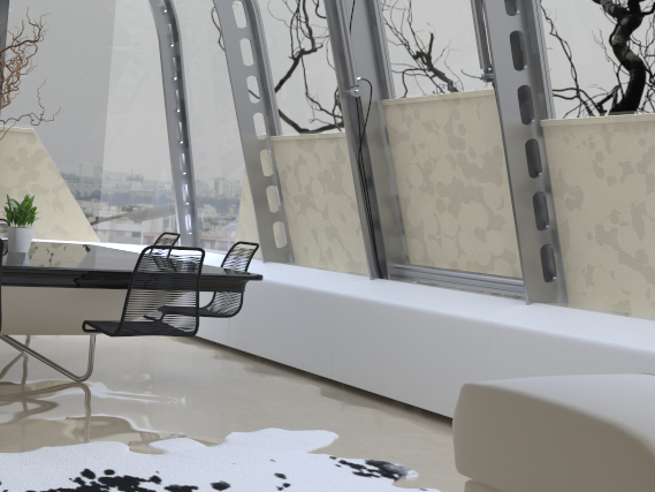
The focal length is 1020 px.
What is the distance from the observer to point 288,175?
8.05m

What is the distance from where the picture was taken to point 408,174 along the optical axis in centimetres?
669

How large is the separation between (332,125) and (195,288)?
8.33 feet

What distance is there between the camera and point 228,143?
8.95m

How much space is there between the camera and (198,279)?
5.27 meters

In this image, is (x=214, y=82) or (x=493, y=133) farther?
(x=214, y=82)

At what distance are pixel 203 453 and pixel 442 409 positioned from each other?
165 cm

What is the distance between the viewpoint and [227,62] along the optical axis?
7.94 meters

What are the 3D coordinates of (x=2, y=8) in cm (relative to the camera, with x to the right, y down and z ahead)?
(-281, -206, 886)

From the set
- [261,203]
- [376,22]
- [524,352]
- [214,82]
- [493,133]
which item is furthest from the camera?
[214,82]

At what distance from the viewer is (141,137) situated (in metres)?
9.58

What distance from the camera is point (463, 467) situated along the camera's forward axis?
1.77m

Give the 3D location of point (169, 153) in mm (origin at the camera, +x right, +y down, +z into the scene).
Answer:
(-1454, -853, 9453)

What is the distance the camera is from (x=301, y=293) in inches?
283

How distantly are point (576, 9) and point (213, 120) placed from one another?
14.9 feet

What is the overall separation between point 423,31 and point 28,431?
10.8 ft

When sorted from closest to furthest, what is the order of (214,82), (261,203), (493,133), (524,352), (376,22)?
(524,352), (493,133), (376,22), (261,203), (214,82)

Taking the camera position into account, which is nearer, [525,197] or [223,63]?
[525,197]

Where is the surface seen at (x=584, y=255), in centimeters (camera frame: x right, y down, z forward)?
(139, 5, 549)

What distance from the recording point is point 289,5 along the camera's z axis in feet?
24.8

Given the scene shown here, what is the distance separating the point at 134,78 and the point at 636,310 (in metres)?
5.64

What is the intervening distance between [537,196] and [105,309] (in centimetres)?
253

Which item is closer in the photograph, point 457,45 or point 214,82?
point 457,45
